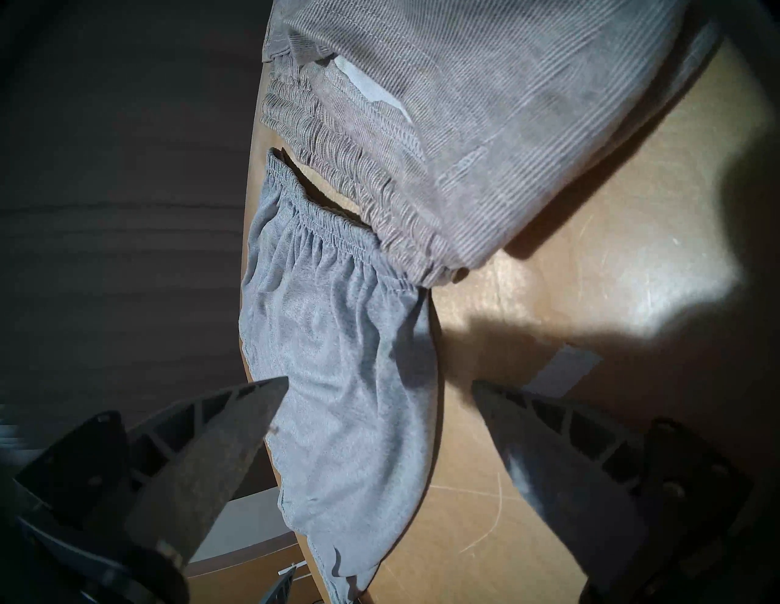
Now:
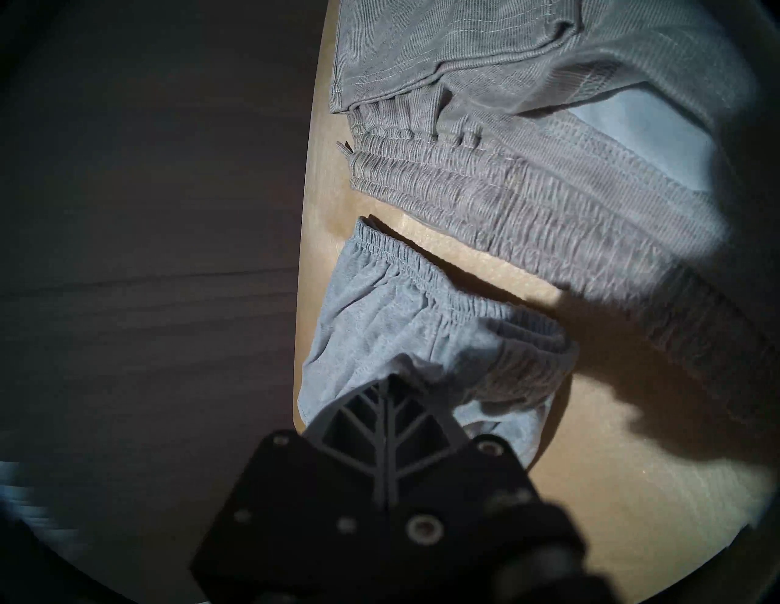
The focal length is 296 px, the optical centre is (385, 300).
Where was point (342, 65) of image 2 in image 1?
[274, 25]
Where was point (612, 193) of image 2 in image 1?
[343, 112]
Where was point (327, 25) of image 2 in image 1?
out of view
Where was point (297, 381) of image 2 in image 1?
[240, 304]
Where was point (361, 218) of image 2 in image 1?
[272, 149]
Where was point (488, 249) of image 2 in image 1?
[307, 162]
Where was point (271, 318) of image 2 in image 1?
[239, 256]
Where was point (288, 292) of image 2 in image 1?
hidden
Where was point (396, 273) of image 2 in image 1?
[285, 193]
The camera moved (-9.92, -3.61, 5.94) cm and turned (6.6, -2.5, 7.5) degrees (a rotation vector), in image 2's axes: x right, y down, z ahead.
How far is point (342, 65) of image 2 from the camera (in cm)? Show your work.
In image 1: (274, 25)
Lens distortion: too large to triangulate
Estimated depth ≈ 22.5 cm
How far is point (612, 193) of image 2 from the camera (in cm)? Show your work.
In image 1: (343, 112)
Lens distortion: too large to triangulate
Estimated depth ≈ 8.7 cm
